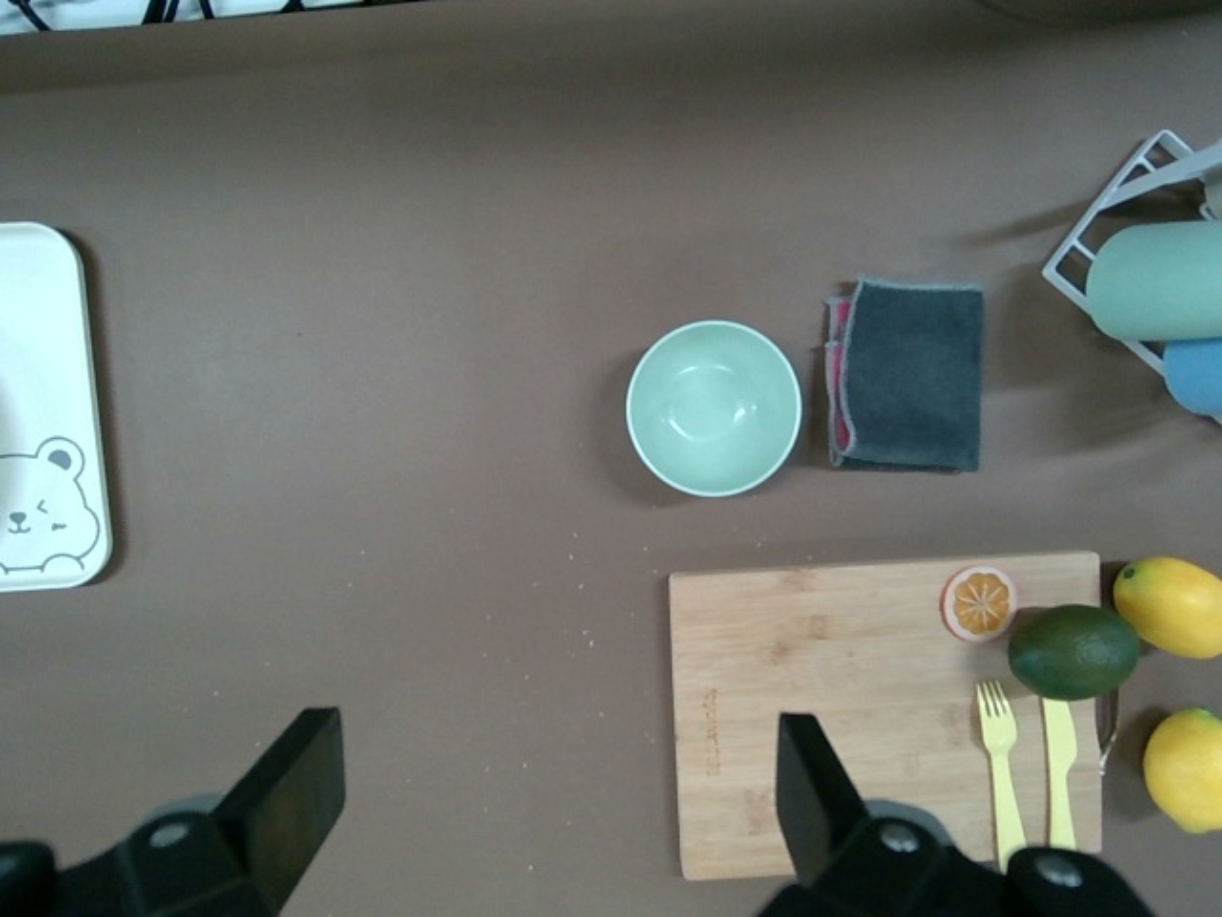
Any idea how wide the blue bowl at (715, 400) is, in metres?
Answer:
about 0.119 metres
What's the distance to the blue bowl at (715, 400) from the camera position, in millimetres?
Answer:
about 541 millimetres
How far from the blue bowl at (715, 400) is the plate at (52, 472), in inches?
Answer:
about 19.5 inches
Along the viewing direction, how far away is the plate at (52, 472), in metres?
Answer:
about 0.545 metres
